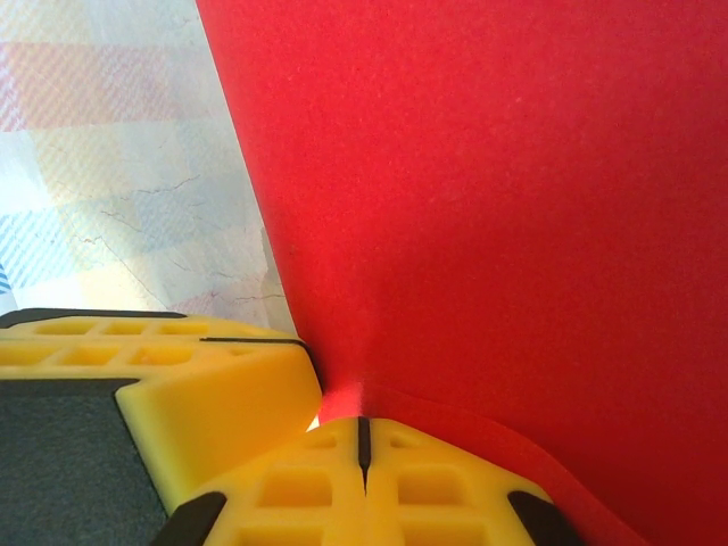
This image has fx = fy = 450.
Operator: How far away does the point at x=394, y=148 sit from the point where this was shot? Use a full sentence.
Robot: The point at x=394, y=148 sits 6.5 cm from the camera.
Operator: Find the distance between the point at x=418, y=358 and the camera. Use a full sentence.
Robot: From the viewpoint of this photo, the point at x=418, y=358 is 7.6 cm away.
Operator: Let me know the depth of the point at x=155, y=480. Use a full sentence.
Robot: The camera's distance to the point at x=155, y=480 comes out to 6.9 cm.
